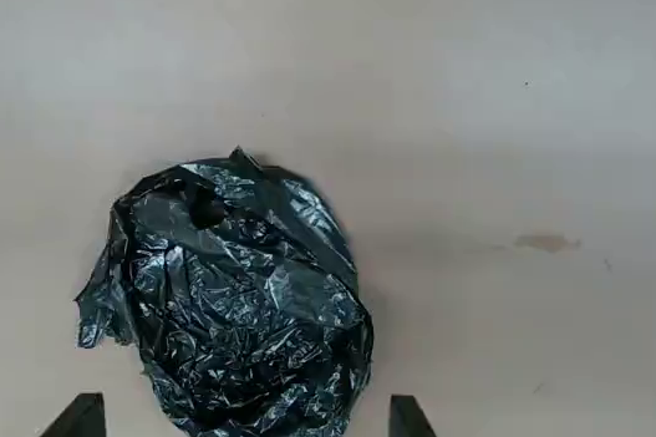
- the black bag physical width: 0.371 m
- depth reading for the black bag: 0.612 m
